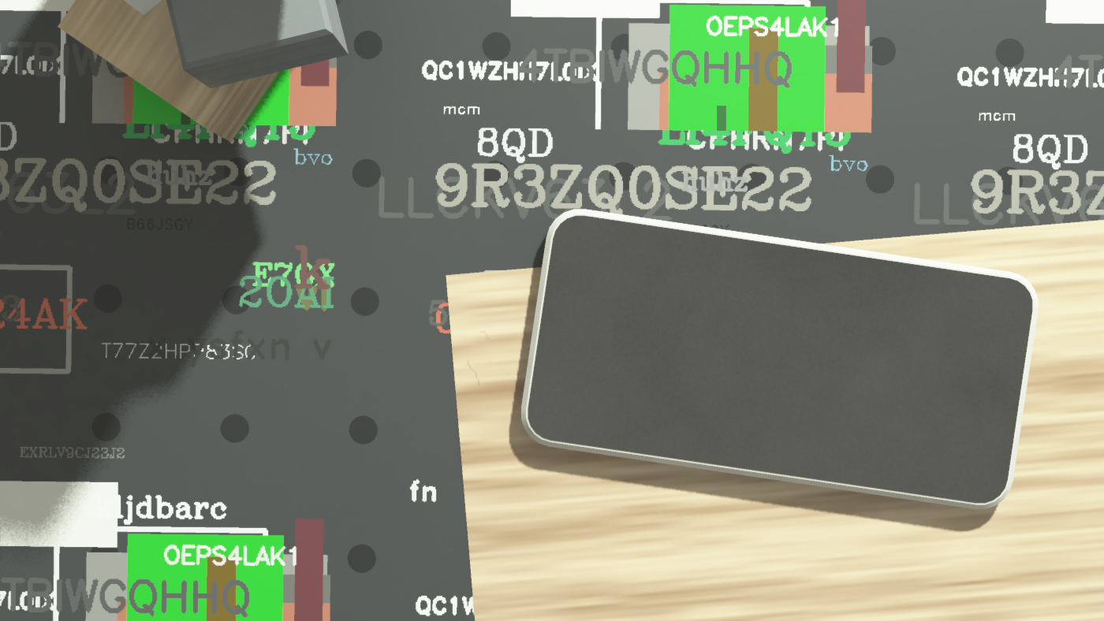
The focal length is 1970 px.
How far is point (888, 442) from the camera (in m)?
0.583
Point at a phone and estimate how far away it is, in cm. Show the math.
Location: (779, 358)
Edge pixels: (534, 323), (1025, 395)
Size in pixels = √((1025 - 534)² + (395 - 323)²) = 496 px
Actual size ≈ 14.7 cm
Distance = focal length × actual size / size in pixels = 1970 × 14.7 / 496 = 58.4 cm
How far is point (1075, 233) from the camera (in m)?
0.591
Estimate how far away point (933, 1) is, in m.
0.592
